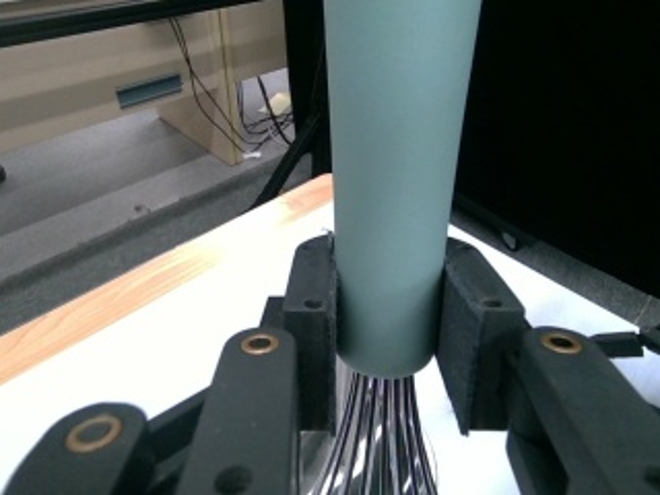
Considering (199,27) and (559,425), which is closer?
(559,425)

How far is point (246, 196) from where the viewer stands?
5.544 feet

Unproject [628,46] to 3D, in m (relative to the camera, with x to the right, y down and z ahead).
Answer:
(0.470, -0.317, 0.693)

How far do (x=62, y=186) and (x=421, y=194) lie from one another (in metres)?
1.921

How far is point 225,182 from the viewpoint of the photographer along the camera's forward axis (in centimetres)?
175.0

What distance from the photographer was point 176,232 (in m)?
1.529

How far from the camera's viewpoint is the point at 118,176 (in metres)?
1.751

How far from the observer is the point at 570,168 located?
2.766 ft

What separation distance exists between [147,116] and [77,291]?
112.1 centimetres

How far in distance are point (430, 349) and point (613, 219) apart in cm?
89.8

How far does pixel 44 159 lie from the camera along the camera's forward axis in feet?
5.983

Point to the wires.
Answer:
(384, 434)

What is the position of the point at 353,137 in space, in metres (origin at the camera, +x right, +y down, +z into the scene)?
(0.004, -0.019, 0.078)

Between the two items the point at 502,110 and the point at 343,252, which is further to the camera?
the point at 502,110

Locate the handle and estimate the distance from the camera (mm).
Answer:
(394,186), 79 mm

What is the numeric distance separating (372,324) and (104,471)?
0.179 feet

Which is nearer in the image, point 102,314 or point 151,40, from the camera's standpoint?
point 102,314

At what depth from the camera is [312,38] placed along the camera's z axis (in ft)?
4.250

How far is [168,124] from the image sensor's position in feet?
6.810
